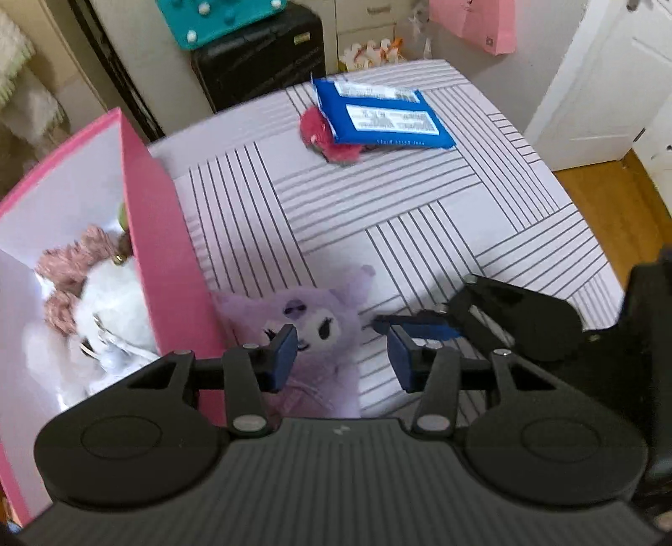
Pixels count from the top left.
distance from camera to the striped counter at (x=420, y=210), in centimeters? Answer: The camera is 25.8 centimeters from the striped counter at (x=420, y=210).
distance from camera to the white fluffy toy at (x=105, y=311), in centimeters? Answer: The camera is 15.7 centimeters from the white fluffy toy at (x=105, y=311).
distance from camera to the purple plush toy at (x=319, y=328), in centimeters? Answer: The camera is 18.6 centimeters from the purple plush toy at (x=319, y=328).
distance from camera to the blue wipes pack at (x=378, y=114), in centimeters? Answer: The camera is 25.5 centimeters from the blue wipes pack at (x=378, y=114).
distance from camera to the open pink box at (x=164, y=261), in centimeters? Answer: The camera is 16.0 centimeters from the open pink box at (x=164, y=261).
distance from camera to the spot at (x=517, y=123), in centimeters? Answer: The camera is 78.7 centimeters from the spot at (x=517, y=123).
